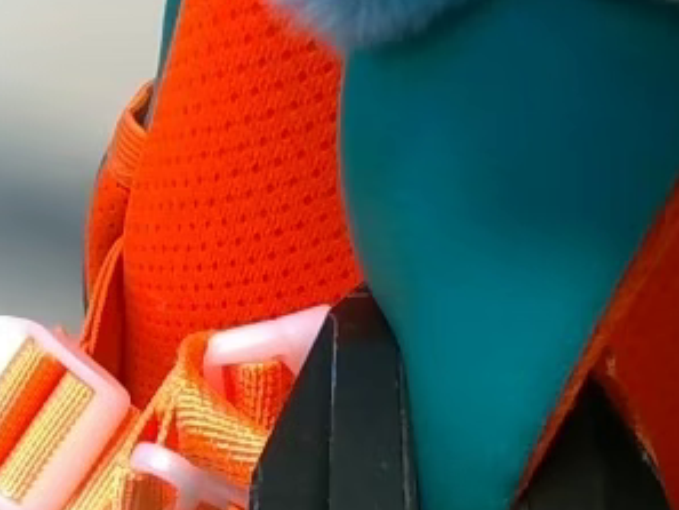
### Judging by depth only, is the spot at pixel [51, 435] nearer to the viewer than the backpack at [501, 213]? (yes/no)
no

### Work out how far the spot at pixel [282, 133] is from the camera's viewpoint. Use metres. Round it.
about 0.13 m

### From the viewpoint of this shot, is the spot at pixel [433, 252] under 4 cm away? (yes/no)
no

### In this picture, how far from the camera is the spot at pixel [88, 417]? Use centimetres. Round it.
about 14 cm

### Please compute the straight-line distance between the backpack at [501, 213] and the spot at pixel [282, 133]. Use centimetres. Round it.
about 6 cm

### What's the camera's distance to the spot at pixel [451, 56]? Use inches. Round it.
about 3 in

